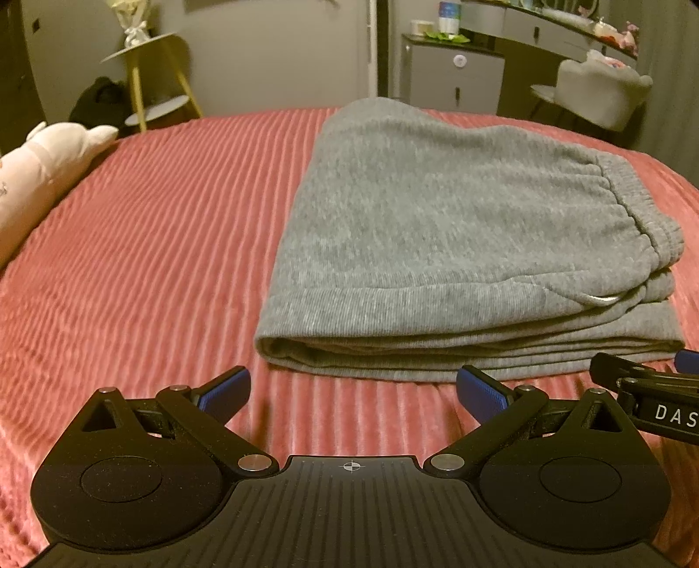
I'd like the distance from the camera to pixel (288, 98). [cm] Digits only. 172.7
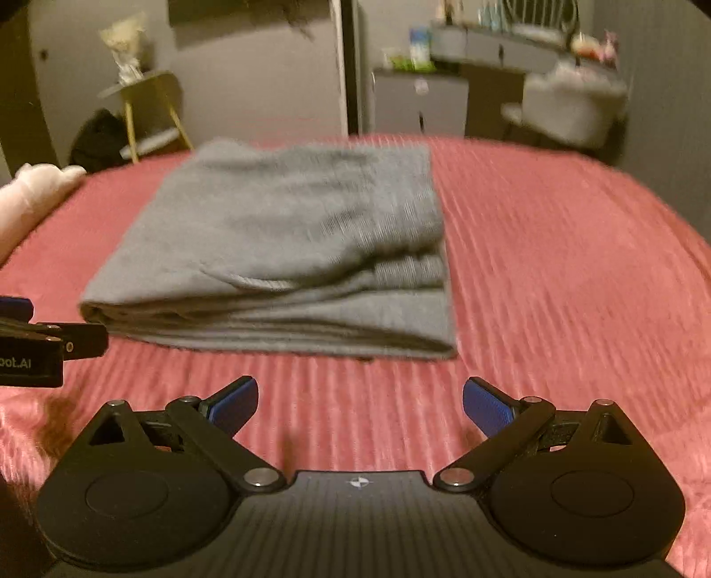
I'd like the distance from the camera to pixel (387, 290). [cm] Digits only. 21.9
